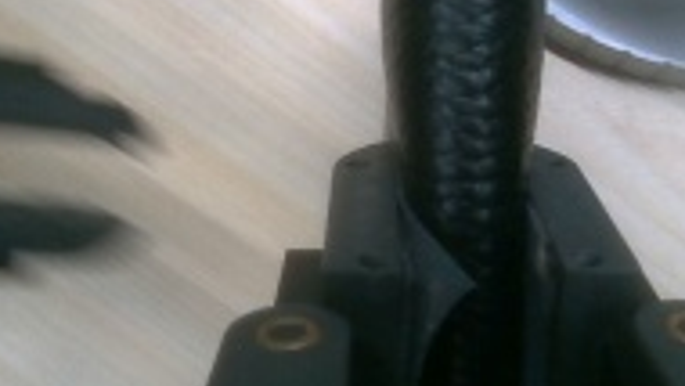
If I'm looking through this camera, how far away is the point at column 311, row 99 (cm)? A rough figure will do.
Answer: 21
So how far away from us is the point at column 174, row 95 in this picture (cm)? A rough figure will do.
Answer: 22
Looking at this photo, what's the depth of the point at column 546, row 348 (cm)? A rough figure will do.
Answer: 8
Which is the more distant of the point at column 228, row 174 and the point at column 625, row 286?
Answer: point at column 228, row 174
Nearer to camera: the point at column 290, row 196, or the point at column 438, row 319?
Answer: point at column 438, row 319
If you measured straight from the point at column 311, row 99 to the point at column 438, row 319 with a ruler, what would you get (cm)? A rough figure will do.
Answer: 13
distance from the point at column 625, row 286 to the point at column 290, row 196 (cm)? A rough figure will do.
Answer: 14
